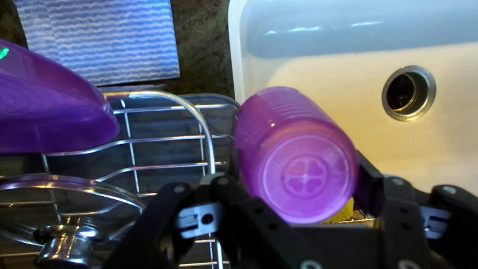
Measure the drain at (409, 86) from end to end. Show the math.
Actual size ~ 11.3 cm
Opposite edges: (409, 66), (409, 120)
Size in pixels = 120 - 66 = 54 px
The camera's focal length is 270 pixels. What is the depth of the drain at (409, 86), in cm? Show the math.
Depth = focal length * actual size / size in pixels = 270 * 11.3 / 54 = 56.5 cm
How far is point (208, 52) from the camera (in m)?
0.313
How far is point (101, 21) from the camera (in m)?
0.294
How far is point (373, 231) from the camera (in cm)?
9.4
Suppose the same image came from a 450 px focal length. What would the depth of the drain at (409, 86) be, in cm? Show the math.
Depth = focal length * actual size / size in pixels = 450 * 11.3 / 54 = 94.2 cm
